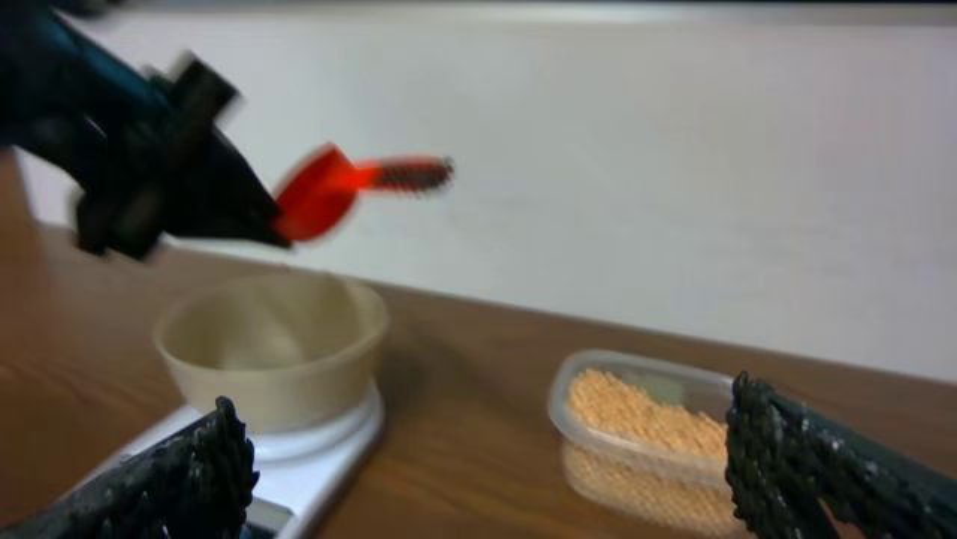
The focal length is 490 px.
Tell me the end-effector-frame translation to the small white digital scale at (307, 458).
left 12.0 centimeters; down 19.5 centimeters; forward 18.3 centimeters
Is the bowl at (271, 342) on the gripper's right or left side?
left
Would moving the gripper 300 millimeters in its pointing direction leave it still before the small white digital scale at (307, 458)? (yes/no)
no
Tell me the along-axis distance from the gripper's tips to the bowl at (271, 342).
approximately 29.6 centimeters
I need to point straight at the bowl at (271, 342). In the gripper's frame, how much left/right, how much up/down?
left 18.5 centimeters; down 17.2 centimeters
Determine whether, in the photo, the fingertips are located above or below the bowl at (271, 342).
below
